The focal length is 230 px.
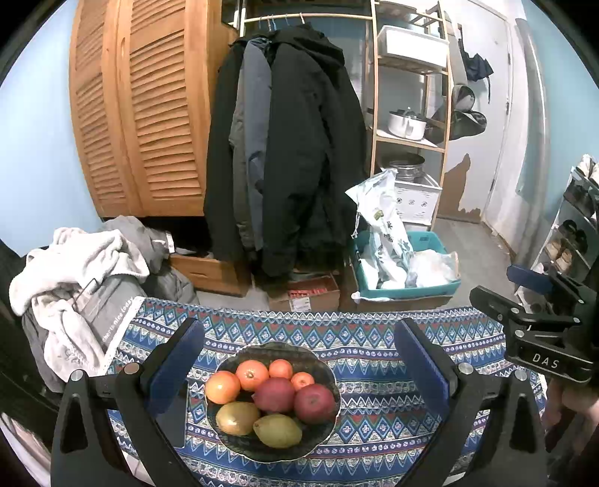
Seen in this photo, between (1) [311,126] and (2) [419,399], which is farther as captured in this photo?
(1) [311,126]

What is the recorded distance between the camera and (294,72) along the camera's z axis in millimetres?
441

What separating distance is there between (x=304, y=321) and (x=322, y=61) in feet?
2.265

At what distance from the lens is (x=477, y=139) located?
114.7cm

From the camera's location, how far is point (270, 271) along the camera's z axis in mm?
687

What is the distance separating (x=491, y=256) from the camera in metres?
1.218

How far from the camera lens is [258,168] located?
550mm

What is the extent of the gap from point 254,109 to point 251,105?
0.050ft

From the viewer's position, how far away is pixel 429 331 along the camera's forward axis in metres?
0.455

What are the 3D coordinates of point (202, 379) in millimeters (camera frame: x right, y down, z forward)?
(-200, 265, 399)

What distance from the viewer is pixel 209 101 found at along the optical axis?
50.8 centimetres

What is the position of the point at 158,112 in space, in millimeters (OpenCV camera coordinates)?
(-442, -444, 528)

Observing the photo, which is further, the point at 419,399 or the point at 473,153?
the point at 473,153

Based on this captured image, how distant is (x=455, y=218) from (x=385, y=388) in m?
1.757

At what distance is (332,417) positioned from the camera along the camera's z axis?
300 millimetres

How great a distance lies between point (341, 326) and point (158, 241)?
0.757 metres

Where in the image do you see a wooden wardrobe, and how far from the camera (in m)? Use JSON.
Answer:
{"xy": [139, 112], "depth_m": 0.524}

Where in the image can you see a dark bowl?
(322, 360)

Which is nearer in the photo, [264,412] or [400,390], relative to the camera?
[264,412]
